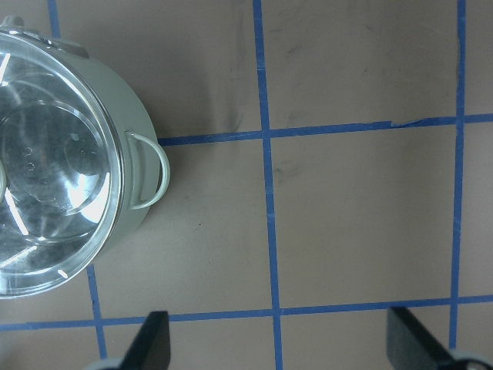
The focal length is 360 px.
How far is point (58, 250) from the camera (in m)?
0.361
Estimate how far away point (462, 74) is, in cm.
42.1
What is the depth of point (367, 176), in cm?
44.4
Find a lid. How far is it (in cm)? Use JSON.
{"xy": [60, 158], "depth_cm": 40.8}
